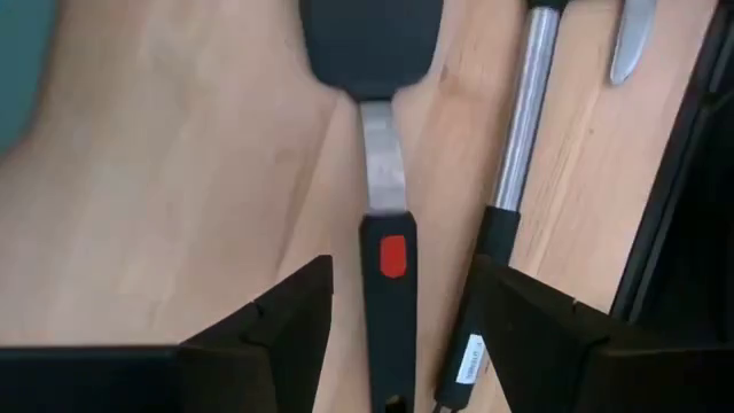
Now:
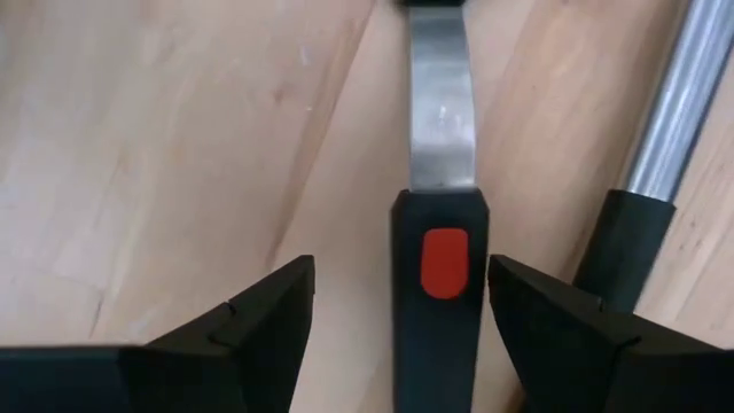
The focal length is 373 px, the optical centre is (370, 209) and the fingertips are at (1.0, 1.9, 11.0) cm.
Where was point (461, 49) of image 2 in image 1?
[393, 131]
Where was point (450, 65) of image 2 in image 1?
[386, 138]
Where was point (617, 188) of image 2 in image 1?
[490, 205]
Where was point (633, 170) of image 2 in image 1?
[497, 193]
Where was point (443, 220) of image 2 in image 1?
[390, 231]
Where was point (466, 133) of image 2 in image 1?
[399, 177]
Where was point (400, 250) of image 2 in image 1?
[366, 251]
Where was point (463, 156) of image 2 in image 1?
[399, 193]
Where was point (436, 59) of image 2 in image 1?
[378, 133]
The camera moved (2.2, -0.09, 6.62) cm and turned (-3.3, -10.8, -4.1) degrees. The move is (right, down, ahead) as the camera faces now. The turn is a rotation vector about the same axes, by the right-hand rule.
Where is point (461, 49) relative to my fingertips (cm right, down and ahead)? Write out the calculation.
In image 1: (393, 131)
Lens distortion: small
Corrected for the turn = (393, 131) rotated by (3.3, 10.8, 4.1) degrees = (473, 110)
Disparity in y = 110 - 49 = 61 px
Pixels from centre = 110 - 209 = -99 px
Depth = (focal length * move down - pixels from centre * move ahead) / disparity = (373 * (-0.09) - (-99) * 6.62) / 61 = (-33.57 - (-655.38)) / 61 = 621.81 / 61 = 10.2 cm
Right of the camera = (x - centre x) * depth / focal length = (461 - 370) * 10.2 / 373 = 2.5 cm
Down from the camera = (y - centre y) * depth / focal length = (49 - 209) * 10.2 / 373 = -4.4 cm
Offset = (right, down, depth) - fingertips = (2.5, -4.4, 10.2) - (1.0, 1.9, 11.0) = (1.5, -6.3, -0.8) cm
Between the fingers? no
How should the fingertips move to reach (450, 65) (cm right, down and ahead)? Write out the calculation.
In image 1: (386, 138)
Lens distortion: small
Corrected for the turn = (386, 138) rotated by (3.3, 10.8, 4.1) degrees = (465, 117)
Disparity in y = 117 - 65 = 52 px
Pixels from centre = 117 - 209 = -92 px
Depth = (focal length * move down - pixels from centre * move ahead) / disparity = (373 * (-0.09) - (-92) * 6.62) / 52 = (-33.57 - (-609.04)) / 52 = 575.47 / 52 = 11.1 cm
Right of the camera = (x - centre x) * depth / focal length = (450 - 370) * 11.1 / 373 = 2.4 cm
Down from the camera = (y - centre y) * depth / focal length = (65 - 209) * 11.1 / 373 = -4.3 cm
Offset = (right, down, depth) - fingertips = (2.4, -4.3, 11.1) - (1.0, 1.9, 11.0) = (1.4, -6.2, 0.1) cm
Between the fingers? no
